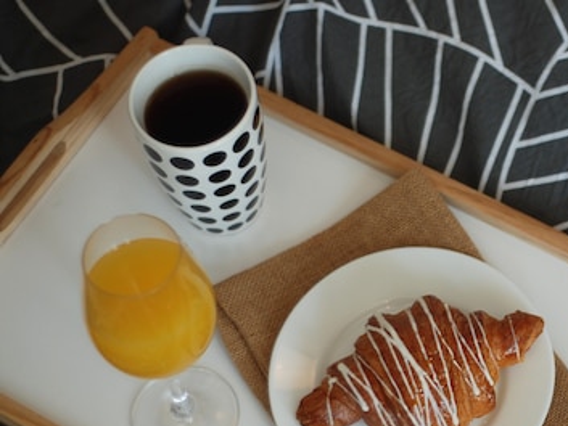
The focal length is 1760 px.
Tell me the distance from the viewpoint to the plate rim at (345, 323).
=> 115.6 centimetres.
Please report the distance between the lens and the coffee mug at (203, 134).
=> 115.0 centimetres.
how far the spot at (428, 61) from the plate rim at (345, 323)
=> 23.1 centimetres.
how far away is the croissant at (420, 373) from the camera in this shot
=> 109.2 centimetres.
